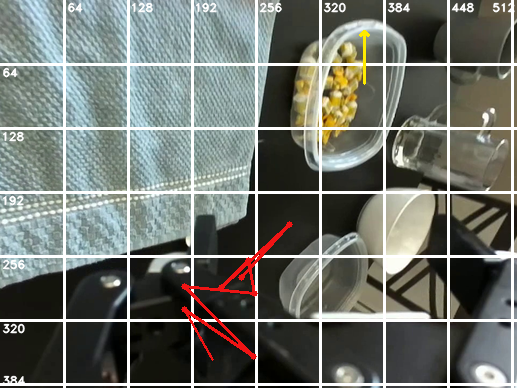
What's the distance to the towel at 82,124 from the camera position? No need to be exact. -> 0.30 m
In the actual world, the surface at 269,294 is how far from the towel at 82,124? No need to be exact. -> 0.36 m
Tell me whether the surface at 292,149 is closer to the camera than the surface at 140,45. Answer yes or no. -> No
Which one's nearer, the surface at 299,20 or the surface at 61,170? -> The surface at 61,170
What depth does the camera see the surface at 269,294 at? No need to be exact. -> 0.56 m
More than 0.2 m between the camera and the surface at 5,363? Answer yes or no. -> Yes
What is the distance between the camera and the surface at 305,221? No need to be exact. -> 0.56 m
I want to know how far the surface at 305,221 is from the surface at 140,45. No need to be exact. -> 0.34 m
